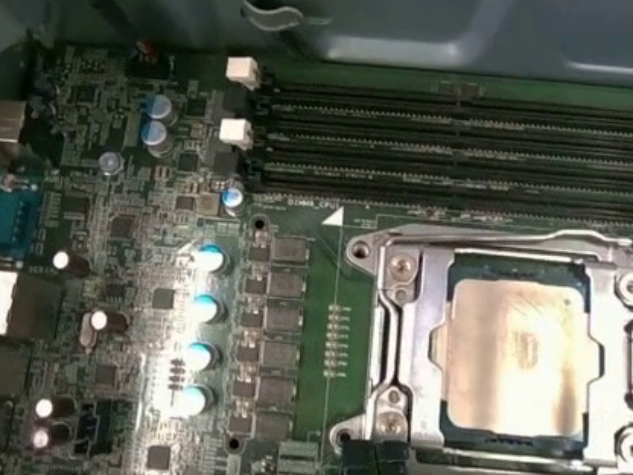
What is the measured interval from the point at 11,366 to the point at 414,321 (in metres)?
0.116

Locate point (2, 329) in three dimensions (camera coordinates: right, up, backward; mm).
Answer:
(-81, -24, -157)

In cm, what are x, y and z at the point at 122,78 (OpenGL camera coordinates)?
(-6.4, 5.3, -20.1)

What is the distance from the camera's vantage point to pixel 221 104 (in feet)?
0.643

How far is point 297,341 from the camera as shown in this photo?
18.0cm

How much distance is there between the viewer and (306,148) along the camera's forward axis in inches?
7.52

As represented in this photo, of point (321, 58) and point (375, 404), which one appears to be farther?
point (321, 58)

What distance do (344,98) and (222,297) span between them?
74 mm

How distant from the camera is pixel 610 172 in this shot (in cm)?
18.8

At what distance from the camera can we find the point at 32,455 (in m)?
0.176

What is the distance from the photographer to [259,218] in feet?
0.623

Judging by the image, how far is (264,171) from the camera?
0.606 feet

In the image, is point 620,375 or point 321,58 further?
point 321,58

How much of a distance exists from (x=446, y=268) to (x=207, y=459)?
0.089 meters

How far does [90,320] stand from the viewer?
17.8 cm

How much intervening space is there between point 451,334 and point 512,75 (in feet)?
0.292

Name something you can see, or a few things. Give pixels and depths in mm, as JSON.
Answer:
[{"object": "cpu cover", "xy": [407, 350], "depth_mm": 175}]
